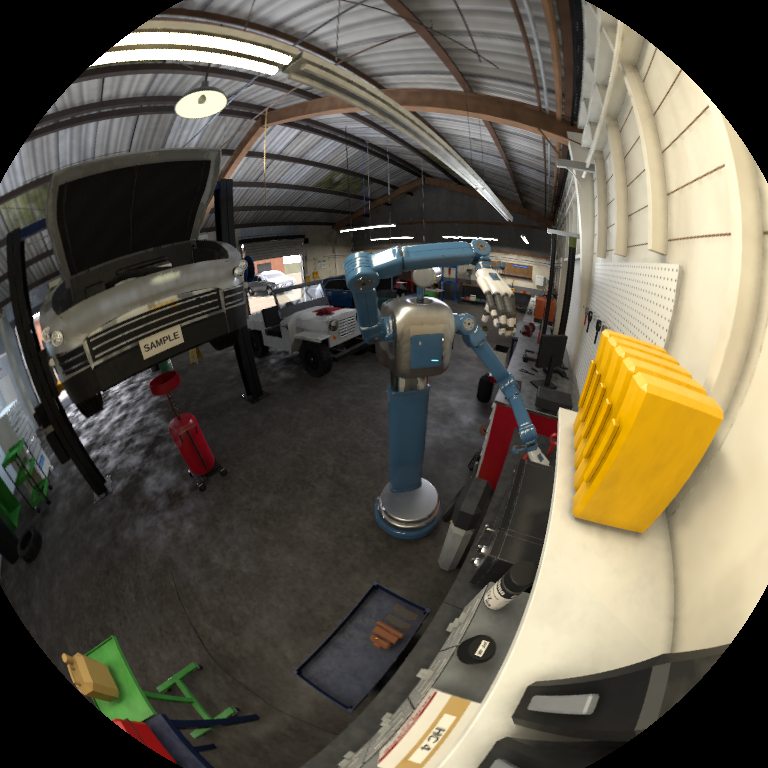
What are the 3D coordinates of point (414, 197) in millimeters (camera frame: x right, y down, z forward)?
(1519, -9286, 10654)

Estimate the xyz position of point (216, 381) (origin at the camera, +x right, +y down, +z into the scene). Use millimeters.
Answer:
(-3654, -55, 4895)

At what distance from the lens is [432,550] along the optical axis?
1.892 meters

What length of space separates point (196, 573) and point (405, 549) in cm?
195.3

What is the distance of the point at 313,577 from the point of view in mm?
1667

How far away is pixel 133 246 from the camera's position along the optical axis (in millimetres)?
1390

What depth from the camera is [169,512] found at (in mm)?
1999

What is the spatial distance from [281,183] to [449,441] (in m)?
9.080

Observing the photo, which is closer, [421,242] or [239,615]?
[239,615]

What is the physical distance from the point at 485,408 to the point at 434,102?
4422 millimetres

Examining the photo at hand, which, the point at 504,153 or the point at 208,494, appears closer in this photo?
the point at 208,494

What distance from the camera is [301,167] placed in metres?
5.900

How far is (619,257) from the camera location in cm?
107.7

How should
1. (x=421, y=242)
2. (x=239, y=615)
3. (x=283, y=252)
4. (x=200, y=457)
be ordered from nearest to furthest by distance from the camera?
(x=239, y=615)
(x=200, y=457)
(x=283, y=252)
(x=421, y=242)

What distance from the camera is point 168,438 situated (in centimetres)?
314.4

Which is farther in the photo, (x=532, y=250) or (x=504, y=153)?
(x=532, y=250)

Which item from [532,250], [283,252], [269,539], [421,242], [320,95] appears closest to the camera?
[269,539]

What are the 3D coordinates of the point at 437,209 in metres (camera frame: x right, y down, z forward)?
(2.560, -8.351, 10.398)

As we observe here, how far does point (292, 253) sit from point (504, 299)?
12.245 m

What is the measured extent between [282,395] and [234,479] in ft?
6.406

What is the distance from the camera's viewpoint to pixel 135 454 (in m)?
2.714

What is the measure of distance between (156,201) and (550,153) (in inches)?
193.40

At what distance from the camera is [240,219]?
7611 millimetres
